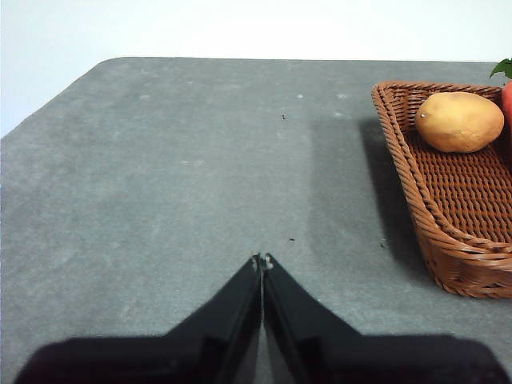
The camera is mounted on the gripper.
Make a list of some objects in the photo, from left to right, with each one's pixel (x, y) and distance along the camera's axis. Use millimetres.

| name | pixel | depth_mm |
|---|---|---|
| yellow potato | [449, 122] | 354 |
| brown wicker basket | [460, 205] | 319 |

